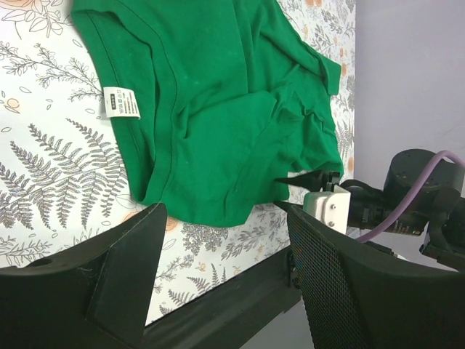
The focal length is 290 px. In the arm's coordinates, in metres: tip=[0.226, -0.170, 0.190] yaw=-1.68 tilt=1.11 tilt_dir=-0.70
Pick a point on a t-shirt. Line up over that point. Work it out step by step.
T-shirt: at (231, 90)
Where the gripper would land: (86, 190)
Error right in the picture ~ 0.185 m
Error up in the picture ~ 0.127 m
Picture right, in the arm's axes = (cos(yaw), sin(yaw)) = (cos(-1.68), sin(-1.68)) = (-0.109, -0.994)
Picture up, in the arm's axes = (-sin(yaw), cos(yaw)) = (0.994, -0.109)
Move = error right * picture right + error up * picture up = 0.185 * (-0.109, -0.994) + 0.127 * (0.994, -0.109) = (0.106, -0.198) m
New position = tip + move = (0.226, -0.170) + (0.106, -0.198) = (0.332, -0.368) m
Distance to move = sqrt(0.106**2 + (-0.198)**2) = 0.225 m
Lined up already (within 0.02 m)? 0.225 >= 0.02, so no
